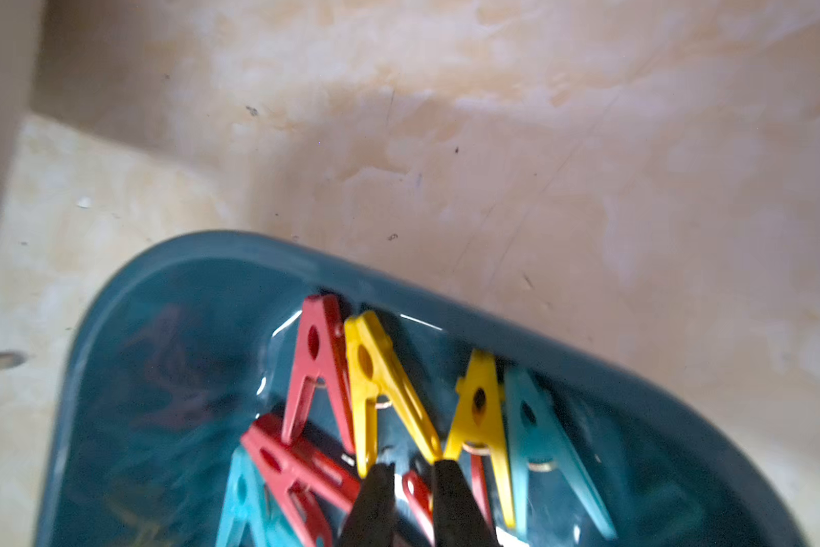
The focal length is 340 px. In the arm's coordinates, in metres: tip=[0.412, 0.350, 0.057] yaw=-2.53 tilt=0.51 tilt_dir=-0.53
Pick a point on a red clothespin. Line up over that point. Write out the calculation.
Red clothespin: pixel (417, 504)
Spot straight below the gripper: (438, 448)
Error right in the picture ≈ -0.009 m
Error up in the picture ≈ -0.023 m
Picture right, in the arm's axes = (cos(yaw), sin(yaw)) = (cos(-2.53), sin(-2.53)) = (-0.819, -0.574)
Picture up, in the arm's axes = (-sin(yaw), cos(yaw)) = (0.574, -0.819)
Move = error right * picture right + error up * picture up = -0.009 * (-0.819, -0.574) + (-0.023) * (0.574, -0.819) = (-0.006, 0.024) m
Target = tip + move = (0.412, 0.350) + (-0.006, 0.024) = (0.406, 0.374) m
Length of the move = sqrt((-0.006)^2 + 0.024^2) = 0.025 m
Lined up to begin with (within 0.02 m)? 0.025 >= 0.02, so no
